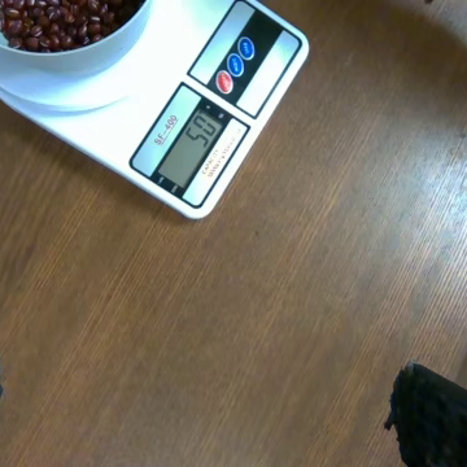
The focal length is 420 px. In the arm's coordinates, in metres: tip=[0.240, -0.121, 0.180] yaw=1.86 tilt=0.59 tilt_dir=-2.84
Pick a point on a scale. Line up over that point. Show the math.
Scale: at (164, 116)
Going straight down, the gripper lands at: (203, 322)
Error right in the picture: about -0.027 m
Error up in the picture: about 0.135 m
Picture right, in the arm's axes = (cos(yaw), sin(yaw)) = (cos(1.86), sin(1.86)) = (-0.285, 0.958)
Picture up, in the arm's axes = (-sin(yaw), cos(yaw)) = (-0.958, -0.285)
Move = error right * picture right + error up * picture up = -0.027 * (-0.285, 0.958) + 0.135 * (-0.958, -0.285) = (-0.122, -0.064) m
Target = tip + move = (0.240, -0.121) + (-0.122, -0.064) = (0.118, -0.185) m
Length of the move = sqrt((-0.122)^2 + (-0.064)^2) = 0.138 m
Already lined up (within 0.02 m)? 0.138 >= 0.02, so no
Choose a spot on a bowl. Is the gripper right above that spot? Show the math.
Bowl: at (91, 59)
Going straight down, the gripper lands at: (203, 322)
Error right in the picture: about -0.062 m
Error up in the picture: about 0.147 m
Picture right, in the arm's axes = (cos(yaw), sin(yaw)) = (cos(1.86), sin(1.86)) = (-0.285, 0.958)
Picture up, in the arm's axes = (-sin(yaw), cos(yaw)) = (-0.958, -0.285)
Move = error right * picture right + error up * picture up = -0.062 * (-0.285, 0.958) + 0.147 * (-0.958, -0.285) = (-0.123, -0.101) m
Target = tip + move = (0.240, -0.121) + (-0.123, -0.101) = (0.117, -0.222) m
Length of the move = sqrt((-0.123)^2 + (-0.101)^2) = 0.159 m
Lined up (within 0.02 m)? 0.159 >= 0.02, so no
